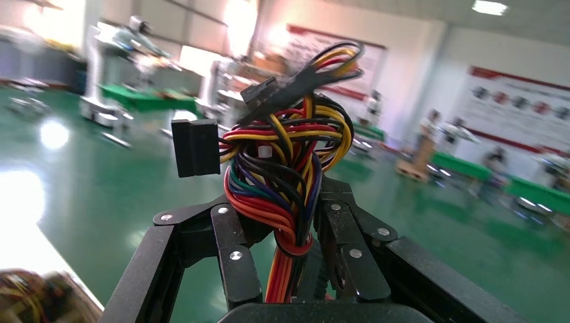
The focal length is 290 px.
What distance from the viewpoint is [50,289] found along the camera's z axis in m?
0.536

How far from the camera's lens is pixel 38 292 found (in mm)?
520
